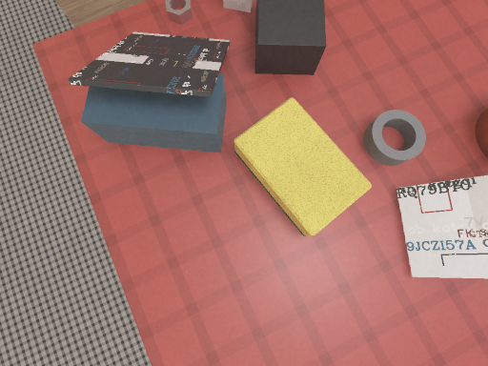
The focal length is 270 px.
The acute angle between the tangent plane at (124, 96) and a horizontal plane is 0°.
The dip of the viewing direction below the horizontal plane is 78°.
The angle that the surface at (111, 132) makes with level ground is 90°.
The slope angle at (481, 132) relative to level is 86°.
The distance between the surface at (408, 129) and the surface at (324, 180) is 107mm.
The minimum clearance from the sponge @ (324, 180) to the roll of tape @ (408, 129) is 34mm.
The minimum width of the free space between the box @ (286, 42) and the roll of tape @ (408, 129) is 77mm.
